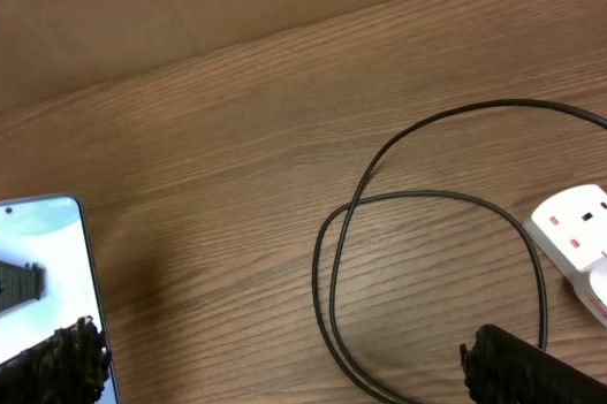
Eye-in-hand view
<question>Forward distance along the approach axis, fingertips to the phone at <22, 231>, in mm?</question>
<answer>~123 millimeters</answer>
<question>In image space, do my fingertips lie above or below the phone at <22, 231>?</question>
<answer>below</answer>
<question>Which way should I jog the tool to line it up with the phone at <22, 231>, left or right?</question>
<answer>left</answer>
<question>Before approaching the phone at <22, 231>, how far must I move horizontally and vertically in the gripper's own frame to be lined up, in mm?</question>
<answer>left 164 millimeters / down 35 millimeters</answer>
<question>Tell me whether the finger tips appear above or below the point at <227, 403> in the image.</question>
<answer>above</answer>
